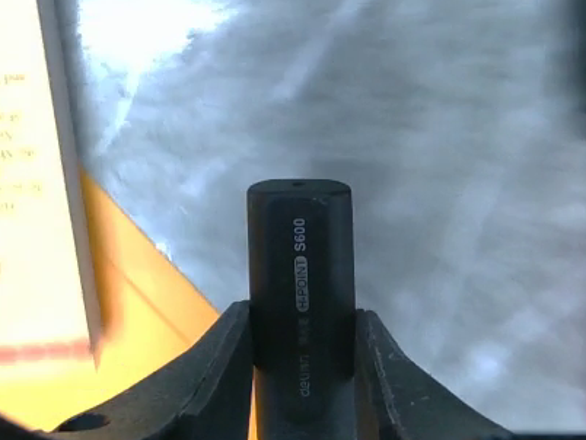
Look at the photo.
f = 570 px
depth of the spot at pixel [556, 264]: 8.5 in
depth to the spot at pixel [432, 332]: 8.6 in
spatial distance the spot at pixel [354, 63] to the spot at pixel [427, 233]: 2.6 in
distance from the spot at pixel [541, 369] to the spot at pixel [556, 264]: 1.8 in
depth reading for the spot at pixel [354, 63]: 7.5 in
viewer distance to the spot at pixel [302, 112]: 7.6 in
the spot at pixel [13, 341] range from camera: 7.0 in
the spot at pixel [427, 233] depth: 8.2 in
